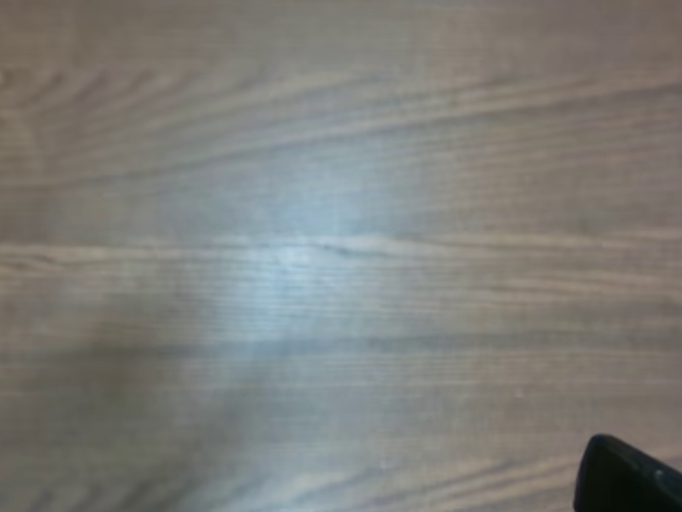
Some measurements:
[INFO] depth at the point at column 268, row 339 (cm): 39
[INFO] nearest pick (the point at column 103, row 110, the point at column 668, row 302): point at column 103, row 110
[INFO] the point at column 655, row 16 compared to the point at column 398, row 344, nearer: point at column 398, row 344
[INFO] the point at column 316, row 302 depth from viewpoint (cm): 40
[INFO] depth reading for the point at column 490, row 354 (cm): 42
